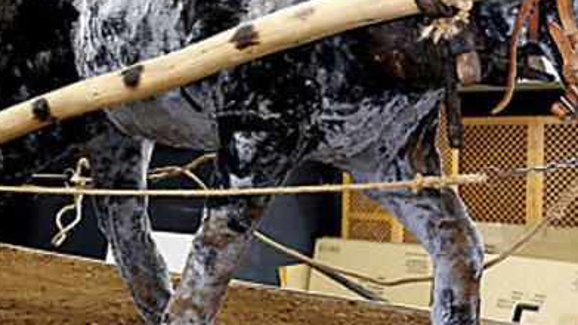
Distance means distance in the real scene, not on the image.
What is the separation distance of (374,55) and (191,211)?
4.47 metres

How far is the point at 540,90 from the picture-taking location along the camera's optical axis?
206 inches

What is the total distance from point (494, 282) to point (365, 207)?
4.59ft

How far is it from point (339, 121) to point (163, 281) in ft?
3.23

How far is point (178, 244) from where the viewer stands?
5.88 m

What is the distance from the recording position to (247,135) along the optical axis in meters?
1.66

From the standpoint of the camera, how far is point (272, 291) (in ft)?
9.56

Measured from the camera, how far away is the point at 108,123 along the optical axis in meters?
2.39

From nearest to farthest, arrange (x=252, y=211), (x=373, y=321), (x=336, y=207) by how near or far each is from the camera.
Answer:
1. (x=252, y=211)
2. (x=373, y=321)
3. (x=336, y=207)

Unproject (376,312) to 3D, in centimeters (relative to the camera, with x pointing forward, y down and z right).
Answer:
(266, 43, 25)

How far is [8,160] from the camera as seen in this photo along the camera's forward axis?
2356 millimetres

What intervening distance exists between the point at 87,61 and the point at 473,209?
12.5 ft

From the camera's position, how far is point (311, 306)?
108 inches

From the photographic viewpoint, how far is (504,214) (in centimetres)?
535

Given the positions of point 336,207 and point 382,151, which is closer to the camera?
point 382,151

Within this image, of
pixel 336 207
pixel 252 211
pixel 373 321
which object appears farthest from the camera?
pixel 336 207

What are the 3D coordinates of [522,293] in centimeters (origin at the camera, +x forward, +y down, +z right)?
(427, 59, 105)

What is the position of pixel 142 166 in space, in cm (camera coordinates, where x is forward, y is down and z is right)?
(254, 1, -42)

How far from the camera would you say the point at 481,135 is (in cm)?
546

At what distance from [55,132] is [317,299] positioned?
39.0 inches

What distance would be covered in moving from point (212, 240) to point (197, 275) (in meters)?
0.08

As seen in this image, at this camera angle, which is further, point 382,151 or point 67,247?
point 67,247

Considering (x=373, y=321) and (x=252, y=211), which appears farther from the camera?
(x=373, y=321)
